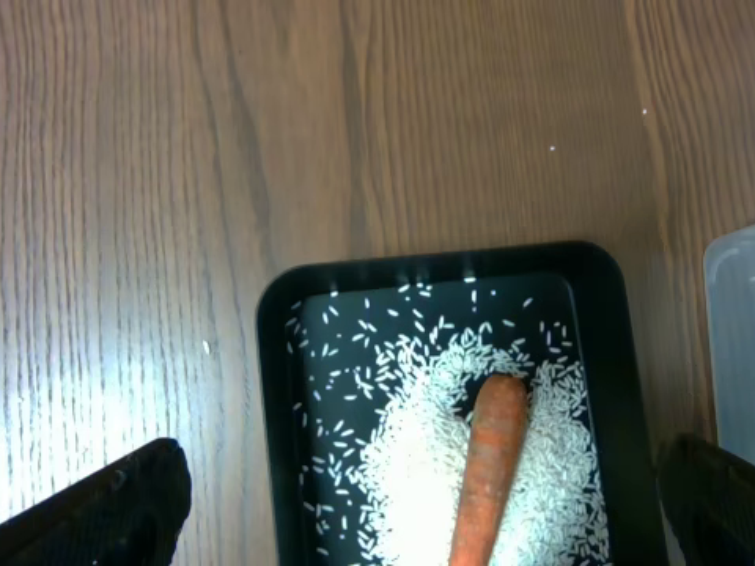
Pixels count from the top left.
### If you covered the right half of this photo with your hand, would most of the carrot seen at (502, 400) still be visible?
no

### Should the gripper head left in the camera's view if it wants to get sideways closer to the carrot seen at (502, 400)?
no

